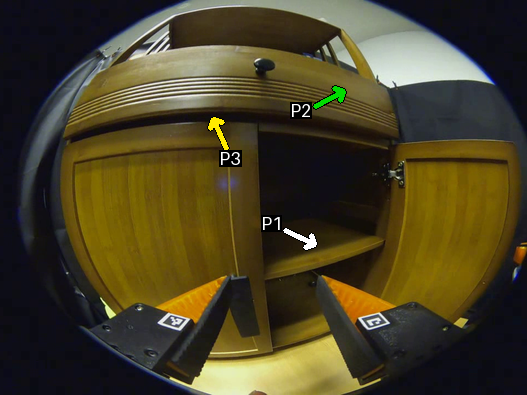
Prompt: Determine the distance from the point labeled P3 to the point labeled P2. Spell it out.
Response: nineteen centimetres

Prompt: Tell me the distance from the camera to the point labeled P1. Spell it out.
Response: thirty centimetres

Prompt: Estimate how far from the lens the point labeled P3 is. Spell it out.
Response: sixteen centimetres

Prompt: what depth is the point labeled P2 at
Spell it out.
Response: twenty centimetres

